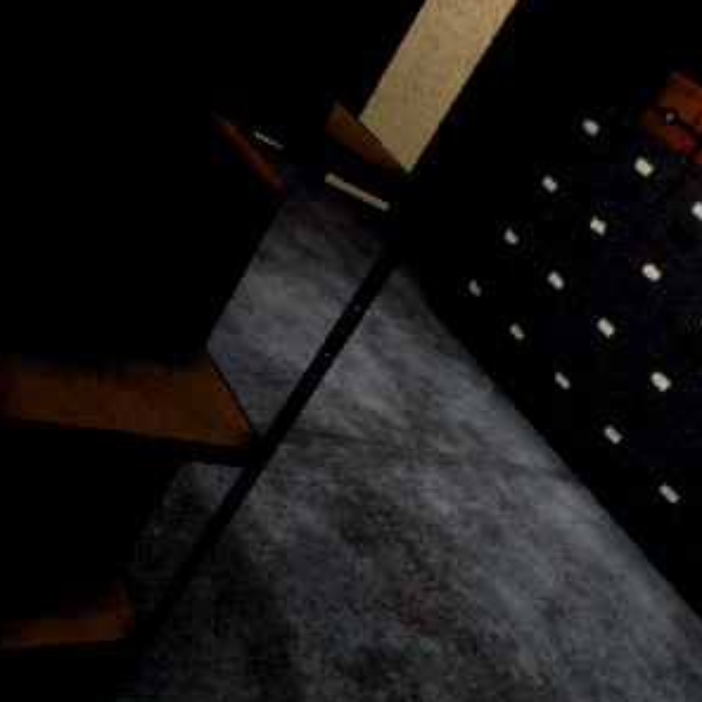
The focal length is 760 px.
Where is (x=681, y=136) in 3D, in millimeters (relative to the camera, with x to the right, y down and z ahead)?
(1529, -954, 3586)

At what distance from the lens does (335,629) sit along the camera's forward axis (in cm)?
167

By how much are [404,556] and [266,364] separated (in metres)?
0.87

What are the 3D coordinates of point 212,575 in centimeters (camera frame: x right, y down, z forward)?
(-30, 49, 162)

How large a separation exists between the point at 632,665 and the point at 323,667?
4.14 feet

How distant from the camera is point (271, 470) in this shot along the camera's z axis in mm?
2092

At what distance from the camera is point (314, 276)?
3687 mm

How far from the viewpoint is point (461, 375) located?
147 inches

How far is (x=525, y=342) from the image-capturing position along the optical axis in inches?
152

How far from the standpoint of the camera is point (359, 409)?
2.75m

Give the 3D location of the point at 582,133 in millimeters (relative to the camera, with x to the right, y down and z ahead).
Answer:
(1153, -1026, 3898)

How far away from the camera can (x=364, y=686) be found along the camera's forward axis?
1.55 meters

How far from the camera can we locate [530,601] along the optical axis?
7.39ft

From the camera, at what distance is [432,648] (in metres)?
1.79
